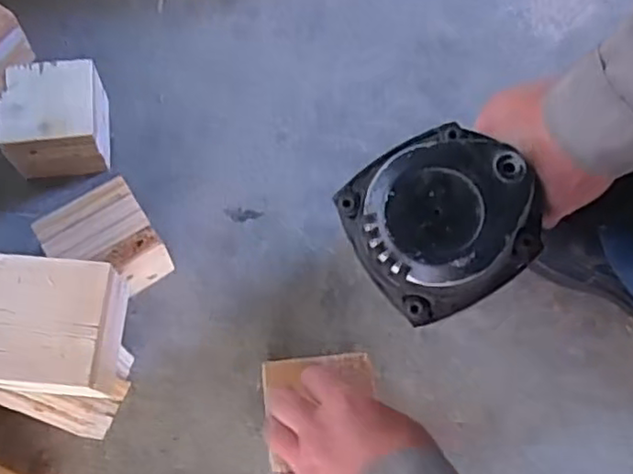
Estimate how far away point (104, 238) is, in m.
0.59
